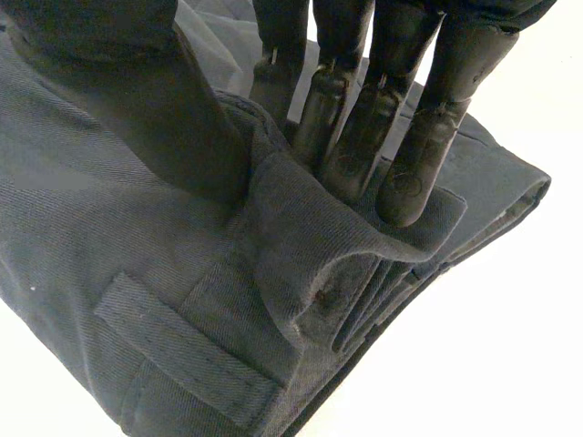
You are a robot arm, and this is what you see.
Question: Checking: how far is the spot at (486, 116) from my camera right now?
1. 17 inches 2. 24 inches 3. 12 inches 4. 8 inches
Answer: 1

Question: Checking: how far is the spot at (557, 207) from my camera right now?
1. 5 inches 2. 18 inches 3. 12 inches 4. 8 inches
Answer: 3

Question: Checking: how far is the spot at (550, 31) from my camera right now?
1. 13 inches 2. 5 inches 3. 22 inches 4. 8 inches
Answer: 3

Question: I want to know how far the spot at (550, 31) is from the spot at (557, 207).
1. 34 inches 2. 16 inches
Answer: 2

